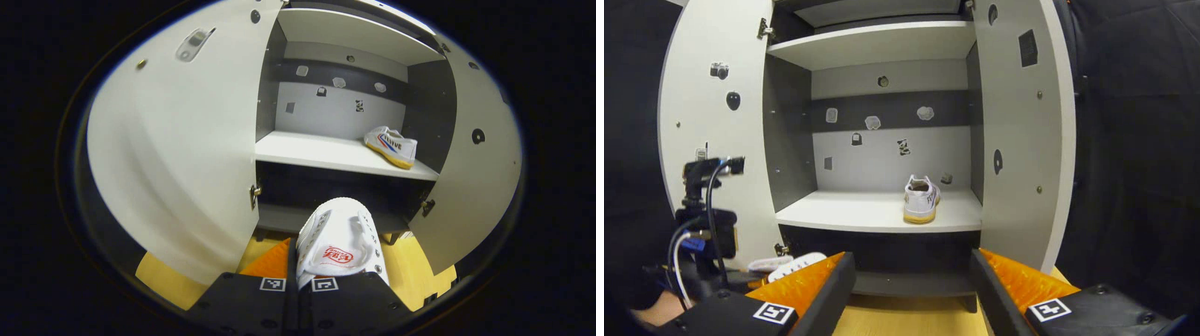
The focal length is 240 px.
(1) Which is at a greater distance from the camera, point (938, 110) or point (1090, 216)?
Solution: point (1090, 216)
(2) Which is further into the scene, point (870, 246) or the shelved sneaker near (921, 200)?
Solution: point (870, 246)
(3) Is the gap between the camera and point (893, 5) smaller than 0.88 m?
Solution: yep
(4) Need depth of point (760, 186) from the camera. Give it in meters.
Solution: 0.453
